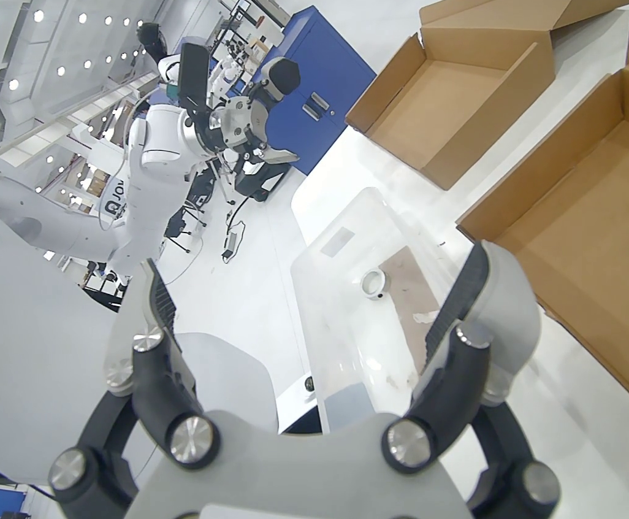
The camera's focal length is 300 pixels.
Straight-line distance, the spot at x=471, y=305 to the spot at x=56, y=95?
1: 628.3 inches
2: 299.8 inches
2
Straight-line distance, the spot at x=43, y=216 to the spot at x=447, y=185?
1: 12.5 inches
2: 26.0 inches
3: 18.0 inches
2
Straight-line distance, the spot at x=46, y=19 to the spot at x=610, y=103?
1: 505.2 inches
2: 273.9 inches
2
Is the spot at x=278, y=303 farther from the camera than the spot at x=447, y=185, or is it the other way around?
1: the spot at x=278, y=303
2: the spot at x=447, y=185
1
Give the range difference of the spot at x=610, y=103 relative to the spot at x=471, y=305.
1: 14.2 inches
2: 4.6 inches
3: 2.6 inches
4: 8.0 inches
4
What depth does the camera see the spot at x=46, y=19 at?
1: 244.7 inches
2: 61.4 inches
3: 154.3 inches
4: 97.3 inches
3
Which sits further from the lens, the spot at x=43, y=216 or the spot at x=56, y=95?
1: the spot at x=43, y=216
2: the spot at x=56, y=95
2
